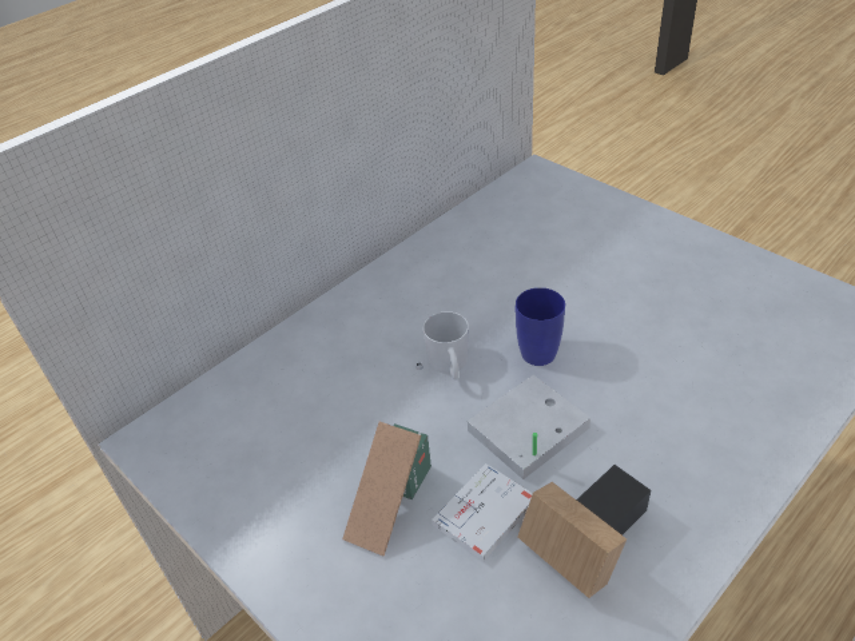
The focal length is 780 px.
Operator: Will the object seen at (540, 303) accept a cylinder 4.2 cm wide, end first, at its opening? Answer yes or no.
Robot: yes
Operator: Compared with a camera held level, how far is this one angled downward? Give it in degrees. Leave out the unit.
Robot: 43
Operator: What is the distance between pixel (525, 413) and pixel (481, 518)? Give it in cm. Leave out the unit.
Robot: 19.3
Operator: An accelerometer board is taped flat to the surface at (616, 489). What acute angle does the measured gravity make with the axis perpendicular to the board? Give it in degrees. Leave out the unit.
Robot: 0
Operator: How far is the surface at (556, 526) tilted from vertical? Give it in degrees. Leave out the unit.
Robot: 21
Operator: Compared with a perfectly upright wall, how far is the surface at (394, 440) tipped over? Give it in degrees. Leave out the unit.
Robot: 51
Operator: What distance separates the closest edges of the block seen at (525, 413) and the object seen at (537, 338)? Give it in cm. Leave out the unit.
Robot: 3.7
